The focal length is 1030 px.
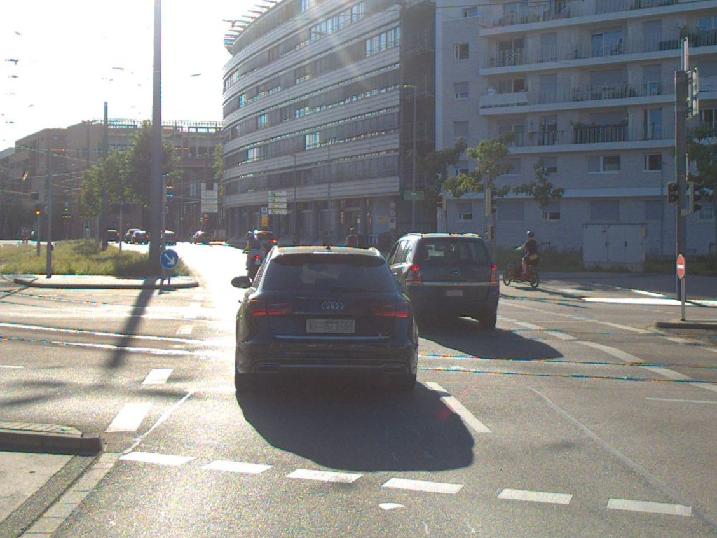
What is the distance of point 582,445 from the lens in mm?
7971

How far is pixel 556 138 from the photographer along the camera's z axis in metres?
70.8

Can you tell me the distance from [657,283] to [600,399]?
2625 centimetres

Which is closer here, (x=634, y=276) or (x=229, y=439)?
(x=229, y=439)

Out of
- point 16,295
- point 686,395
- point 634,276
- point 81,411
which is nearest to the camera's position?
point 81,411

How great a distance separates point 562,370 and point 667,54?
5730cm

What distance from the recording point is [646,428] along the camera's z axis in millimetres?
8709

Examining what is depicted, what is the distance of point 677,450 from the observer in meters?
7.75

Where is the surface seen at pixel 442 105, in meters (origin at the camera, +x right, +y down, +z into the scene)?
(6.32, -11.65, 76.58)

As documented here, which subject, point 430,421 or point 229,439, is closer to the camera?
point 229,439

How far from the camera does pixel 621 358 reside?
46.1ft

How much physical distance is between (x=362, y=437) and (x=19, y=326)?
12.5 m

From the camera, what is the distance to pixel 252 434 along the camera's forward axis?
325 inches

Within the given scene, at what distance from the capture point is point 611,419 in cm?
912

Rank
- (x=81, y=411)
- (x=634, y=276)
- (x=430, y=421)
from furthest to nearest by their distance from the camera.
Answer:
1. (x=634, y=276)
2. (x=81, y=411)
3. (x=430, y=421)

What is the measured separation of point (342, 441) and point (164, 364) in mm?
5860

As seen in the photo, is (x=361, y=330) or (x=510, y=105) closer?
(x=361, y=330)

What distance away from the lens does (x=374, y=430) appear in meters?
9.00

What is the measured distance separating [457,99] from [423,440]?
69.4 metres

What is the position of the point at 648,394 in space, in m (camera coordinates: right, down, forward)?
(3.03, 1.25, 10.77)

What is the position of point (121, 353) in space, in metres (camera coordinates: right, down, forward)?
(-3.43, 1.15, 14.95)

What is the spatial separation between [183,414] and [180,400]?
82 centimetres

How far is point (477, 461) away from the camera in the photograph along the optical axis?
7363mm
